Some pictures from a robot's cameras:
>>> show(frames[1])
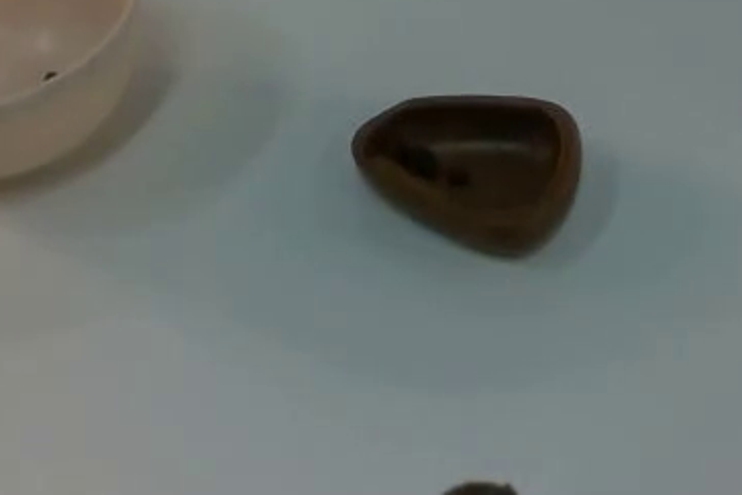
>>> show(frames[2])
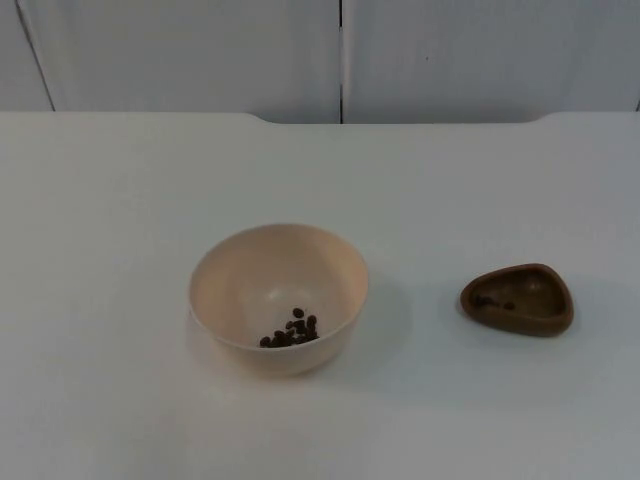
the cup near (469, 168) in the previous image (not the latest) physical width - 9 cm
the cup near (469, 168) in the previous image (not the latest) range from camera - 52 cm
